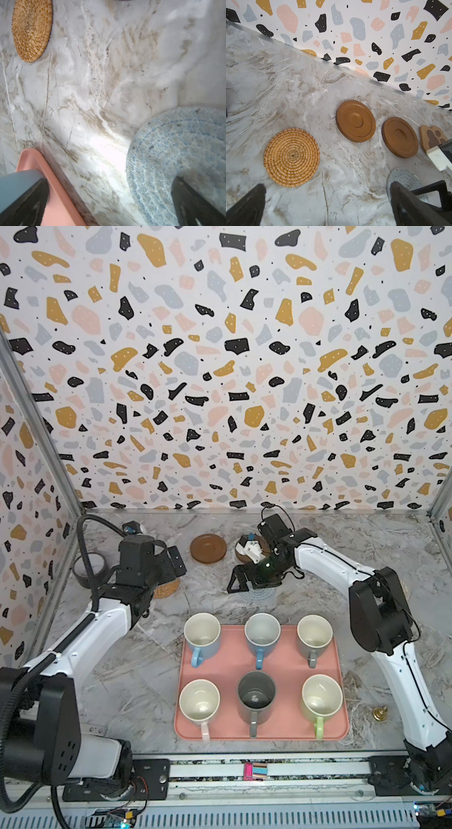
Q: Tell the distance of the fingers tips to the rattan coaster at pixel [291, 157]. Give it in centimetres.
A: 17.3 cm
